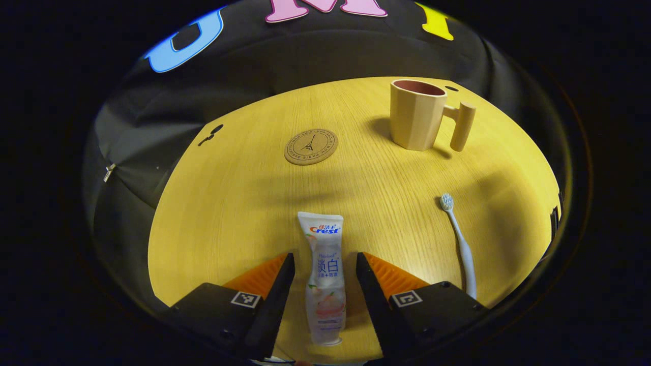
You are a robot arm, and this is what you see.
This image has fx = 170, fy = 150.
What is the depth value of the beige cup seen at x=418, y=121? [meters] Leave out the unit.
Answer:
0.172
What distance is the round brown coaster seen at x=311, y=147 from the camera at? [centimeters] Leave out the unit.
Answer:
26.6
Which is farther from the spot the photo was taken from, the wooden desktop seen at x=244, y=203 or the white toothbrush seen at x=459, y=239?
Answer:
wooden desktop
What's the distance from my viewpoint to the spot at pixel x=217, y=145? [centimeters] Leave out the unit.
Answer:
35.5
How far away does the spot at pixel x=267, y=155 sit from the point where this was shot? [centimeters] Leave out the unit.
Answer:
28.0
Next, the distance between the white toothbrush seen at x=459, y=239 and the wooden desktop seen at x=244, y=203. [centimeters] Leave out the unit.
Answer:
29.1
